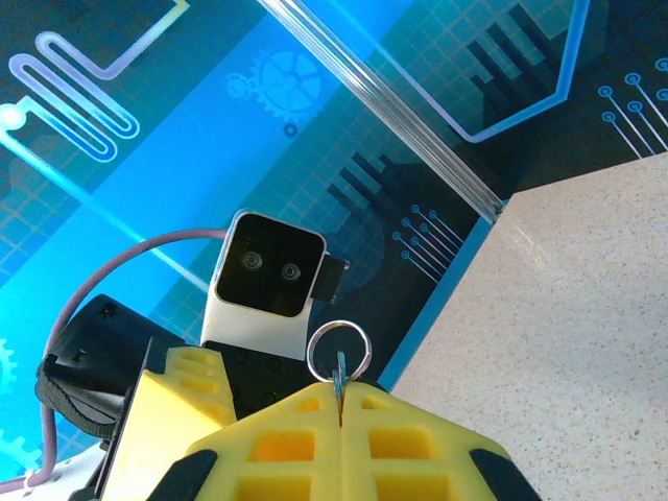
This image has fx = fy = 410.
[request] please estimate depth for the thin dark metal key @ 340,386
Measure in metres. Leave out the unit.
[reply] 0.087
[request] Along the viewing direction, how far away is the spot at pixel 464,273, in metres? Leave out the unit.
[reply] 0.787
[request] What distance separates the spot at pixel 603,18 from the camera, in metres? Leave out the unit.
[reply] 0.495
